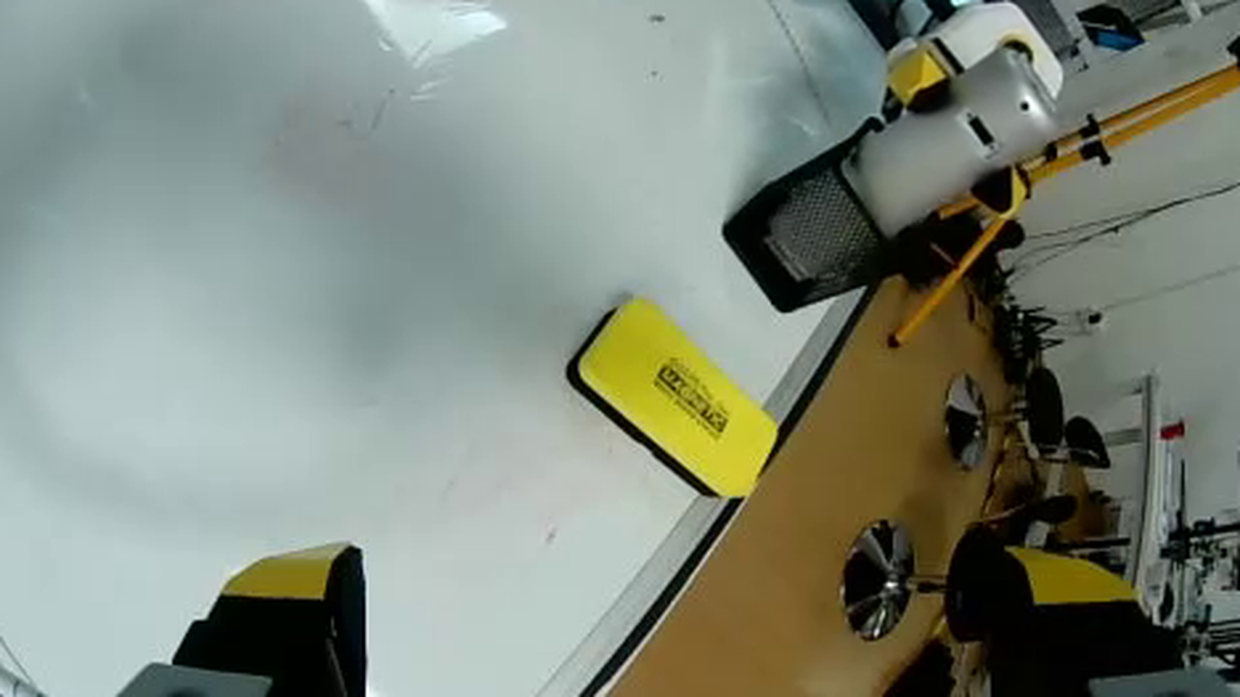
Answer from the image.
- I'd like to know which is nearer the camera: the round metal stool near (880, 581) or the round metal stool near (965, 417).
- When the round metal stool near (880, 581) and the round metal stool near (965, 417) are compared by distance to the camera, the closer is the round metal stool near (880, 581).
